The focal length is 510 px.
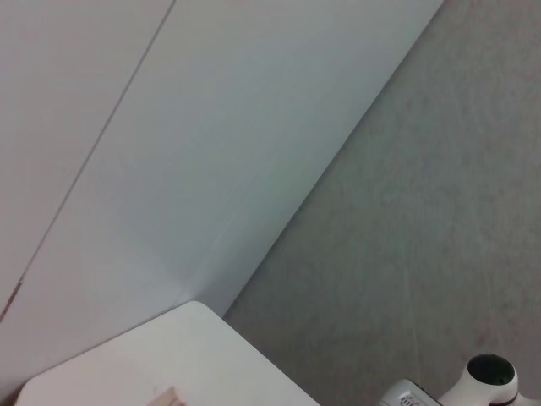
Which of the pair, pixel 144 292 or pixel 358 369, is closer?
pixel 144 292

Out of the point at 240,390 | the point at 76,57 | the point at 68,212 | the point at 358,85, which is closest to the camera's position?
the point at 76,57

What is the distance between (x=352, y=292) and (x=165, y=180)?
64.1cm

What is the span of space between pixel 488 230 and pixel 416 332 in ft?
0.791

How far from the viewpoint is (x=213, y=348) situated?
2.432ft

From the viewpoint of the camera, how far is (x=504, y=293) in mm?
942

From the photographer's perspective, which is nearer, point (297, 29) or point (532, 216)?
point (297, 29)

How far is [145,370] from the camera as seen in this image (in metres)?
0.624

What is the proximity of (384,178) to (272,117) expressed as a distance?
0.433 m

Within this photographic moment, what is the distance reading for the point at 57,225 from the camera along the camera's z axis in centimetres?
41.8

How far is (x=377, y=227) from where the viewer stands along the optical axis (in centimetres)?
102.4

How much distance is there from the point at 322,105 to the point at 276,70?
0.221 metres

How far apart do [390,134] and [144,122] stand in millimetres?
668

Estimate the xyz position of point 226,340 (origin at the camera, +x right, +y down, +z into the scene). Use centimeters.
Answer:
(-5.7, 20.5, 78.2)

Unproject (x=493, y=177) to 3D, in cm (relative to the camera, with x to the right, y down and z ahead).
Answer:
(40.9, -5.0, 93.2)

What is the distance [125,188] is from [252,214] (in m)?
0.389

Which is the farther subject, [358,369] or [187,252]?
[358,369]

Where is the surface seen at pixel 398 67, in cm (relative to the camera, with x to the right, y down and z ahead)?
(25.3, -26.1, 98.0)

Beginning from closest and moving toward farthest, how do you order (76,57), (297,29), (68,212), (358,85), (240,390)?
(76,57), (68,212), (297,29), (240,390), (358,85)

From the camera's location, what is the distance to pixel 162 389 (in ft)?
2.017

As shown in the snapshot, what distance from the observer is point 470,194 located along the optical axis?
950 mm

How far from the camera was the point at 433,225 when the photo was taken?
98.1cm

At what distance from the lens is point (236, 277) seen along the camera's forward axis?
3.345ft
